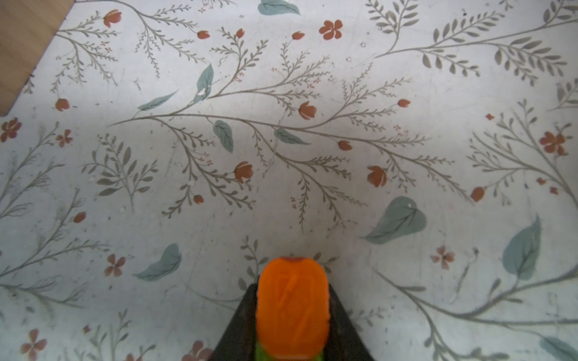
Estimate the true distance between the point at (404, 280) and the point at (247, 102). 13.1 cm
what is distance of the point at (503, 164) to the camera 11.1 cm
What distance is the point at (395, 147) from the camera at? 11.8 cm
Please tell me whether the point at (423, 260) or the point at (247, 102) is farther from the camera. the point at (247, 102)
